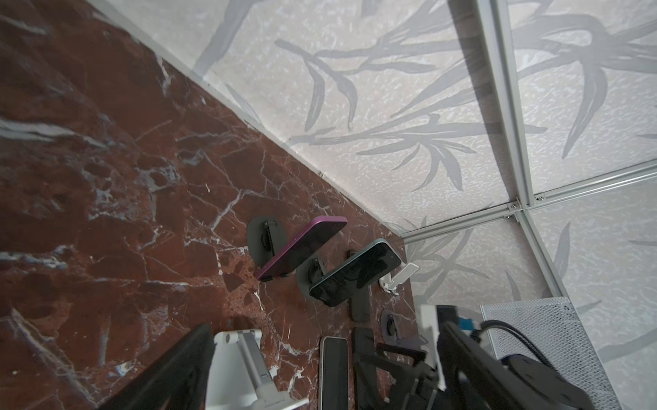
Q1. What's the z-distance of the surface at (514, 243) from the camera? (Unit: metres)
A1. 0.708 metres.

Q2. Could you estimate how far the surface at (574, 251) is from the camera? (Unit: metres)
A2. 0.619 metres.

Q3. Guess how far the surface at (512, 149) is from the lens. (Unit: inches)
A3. 19.8 inches.

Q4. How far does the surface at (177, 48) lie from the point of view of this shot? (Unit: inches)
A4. 14.4 inches.

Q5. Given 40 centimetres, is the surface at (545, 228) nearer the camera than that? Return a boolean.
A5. False

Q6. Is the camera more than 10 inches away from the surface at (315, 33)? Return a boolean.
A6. True

